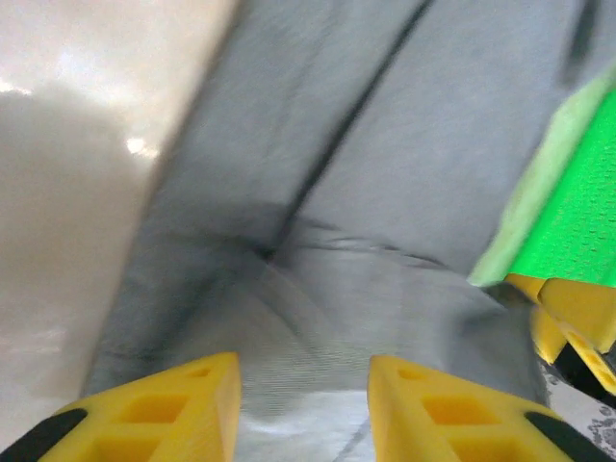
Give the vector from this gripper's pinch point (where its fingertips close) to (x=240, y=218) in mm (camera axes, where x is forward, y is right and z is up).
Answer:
(30, -21, 39)

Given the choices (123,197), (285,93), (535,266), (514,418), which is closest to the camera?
(514,418)

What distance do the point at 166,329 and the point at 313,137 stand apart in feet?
0.263

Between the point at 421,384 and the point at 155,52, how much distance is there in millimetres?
92

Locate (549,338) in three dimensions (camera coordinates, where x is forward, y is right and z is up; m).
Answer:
(0.246, 0.163, -0.068)

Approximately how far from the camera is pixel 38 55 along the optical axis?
7.2cm

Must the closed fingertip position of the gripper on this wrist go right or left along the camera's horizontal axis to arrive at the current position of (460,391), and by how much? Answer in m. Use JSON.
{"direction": "right", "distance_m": 0.029}

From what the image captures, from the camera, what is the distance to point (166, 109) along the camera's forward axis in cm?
9.4

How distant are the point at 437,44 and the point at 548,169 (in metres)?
0.335

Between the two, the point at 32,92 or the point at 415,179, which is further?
the point at 415,179

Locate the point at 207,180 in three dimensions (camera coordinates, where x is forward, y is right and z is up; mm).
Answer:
(110, -27, 16)

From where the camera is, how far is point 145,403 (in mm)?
71

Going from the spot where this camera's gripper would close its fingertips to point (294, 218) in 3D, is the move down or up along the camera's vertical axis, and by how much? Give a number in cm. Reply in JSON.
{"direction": "up", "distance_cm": 4.0}

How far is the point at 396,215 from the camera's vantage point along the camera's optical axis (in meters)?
0.158

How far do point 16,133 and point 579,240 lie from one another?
1.626 feet

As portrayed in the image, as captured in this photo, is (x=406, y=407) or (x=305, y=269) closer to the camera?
(x=406, y=407)

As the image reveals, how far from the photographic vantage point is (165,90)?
0.299 feet

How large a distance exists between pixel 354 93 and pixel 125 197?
0.087m

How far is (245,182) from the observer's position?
120 mm

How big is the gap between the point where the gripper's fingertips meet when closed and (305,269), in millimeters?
53

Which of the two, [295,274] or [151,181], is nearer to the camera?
[151,181]

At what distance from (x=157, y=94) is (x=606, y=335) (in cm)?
21.8

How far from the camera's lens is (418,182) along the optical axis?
157 mm

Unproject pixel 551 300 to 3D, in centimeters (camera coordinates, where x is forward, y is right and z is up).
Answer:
(20.1, 13.4, -3.6)

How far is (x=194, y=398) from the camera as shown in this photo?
6.8cm

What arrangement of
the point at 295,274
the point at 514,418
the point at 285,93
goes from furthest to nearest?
the point at 295,274 > the point at 285,93 > the point at 514,418

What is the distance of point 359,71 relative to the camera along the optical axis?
135mm
